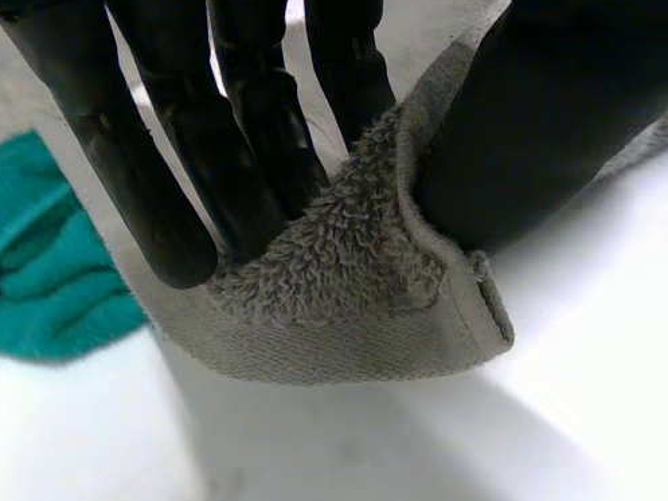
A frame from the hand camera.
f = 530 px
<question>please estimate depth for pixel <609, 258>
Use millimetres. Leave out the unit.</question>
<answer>176</answer>
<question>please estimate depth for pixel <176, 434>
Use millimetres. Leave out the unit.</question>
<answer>188</answer>
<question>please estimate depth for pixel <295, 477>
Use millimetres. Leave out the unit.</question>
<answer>158</answer>
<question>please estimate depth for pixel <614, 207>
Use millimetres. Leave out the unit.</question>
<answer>190</answer>
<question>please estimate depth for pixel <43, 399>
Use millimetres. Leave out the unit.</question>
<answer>232</answer>
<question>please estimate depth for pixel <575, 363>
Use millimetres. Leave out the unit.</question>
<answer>154</answer>
